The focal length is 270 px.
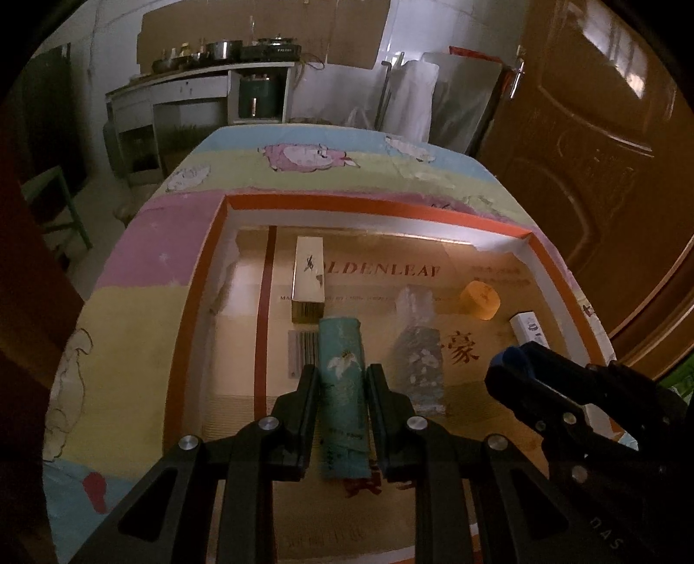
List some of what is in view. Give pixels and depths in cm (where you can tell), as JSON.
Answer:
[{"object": "pastel cartoon cloth", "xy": [312, 159], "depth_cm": 30.7}, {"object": "clear plastic box", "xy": [419, 347]}, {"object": "white printed box", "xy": [530, 328], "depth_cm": 16.7}, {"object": "gold box", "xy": [309, 284], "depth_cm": 14.9}, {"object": "orange cap", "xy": [479, 300], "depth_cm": 17.4}, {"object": "brown door", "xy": [607, 152]}]

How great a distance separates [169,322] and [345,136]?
0.402 m

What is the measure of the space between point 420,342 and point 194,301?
0.121 meters

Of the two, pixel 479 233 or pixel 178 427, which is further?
pixel 479 233

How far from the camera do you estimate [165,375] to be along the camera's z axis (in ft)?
0.397

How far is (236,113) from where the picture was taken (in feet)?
3.833

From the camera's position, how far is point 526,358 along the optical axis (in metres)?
0.112

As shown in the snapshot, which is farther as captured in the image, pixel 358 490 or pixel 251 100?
pixel 251 100

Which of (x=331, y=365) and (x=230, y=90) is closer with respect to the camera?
(x=331, y=365)

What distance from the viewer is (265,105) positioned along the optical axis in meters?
1.165

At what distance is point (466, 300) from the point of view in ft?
0.592

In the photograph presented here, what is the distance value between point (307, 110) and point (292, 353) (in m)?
1.942

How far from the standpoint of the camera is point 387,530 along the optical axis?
9.4cm

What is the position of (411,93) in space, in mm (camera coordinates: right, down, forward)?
(321, -1001, 948)

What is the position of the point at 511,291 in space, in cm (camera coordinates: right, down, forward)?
(15.0, -1.1, 20.6)

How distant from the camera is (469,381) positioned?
0.148 metres

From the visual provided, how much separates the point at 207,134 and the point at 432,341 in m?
1.896

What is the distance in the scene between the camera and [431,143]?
1303 millimetres
